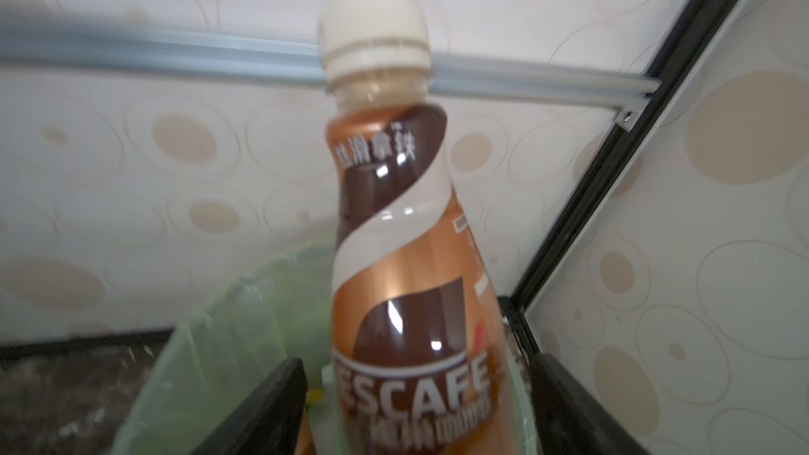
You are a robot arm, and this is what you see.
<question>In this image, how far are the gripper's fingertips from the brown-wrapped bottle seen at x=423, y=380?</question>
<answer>~1.4 centimetres</answer>
